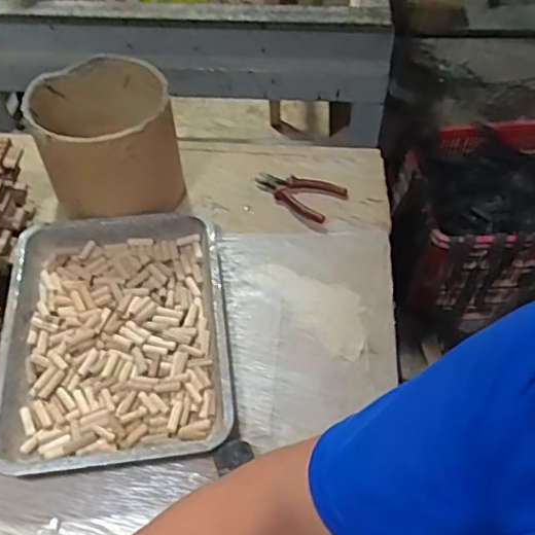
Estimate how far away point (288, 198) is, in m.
1.02
